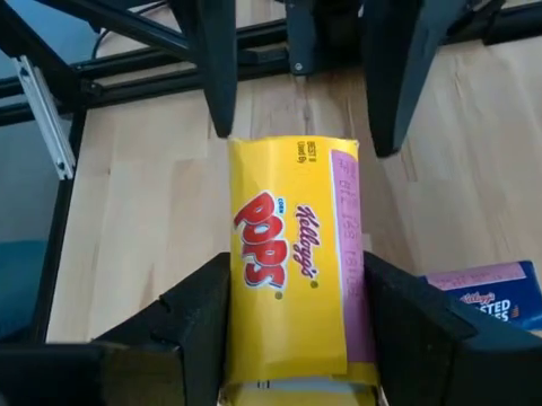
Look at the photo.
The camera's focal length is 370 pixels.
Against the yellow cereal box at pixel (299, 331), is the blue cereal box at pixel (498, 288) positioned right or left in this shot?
right
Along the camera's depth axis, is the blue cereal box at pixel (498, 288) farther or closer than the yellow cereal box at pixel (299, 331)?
farther
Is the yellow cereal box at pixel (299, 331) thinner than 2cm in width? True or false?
false
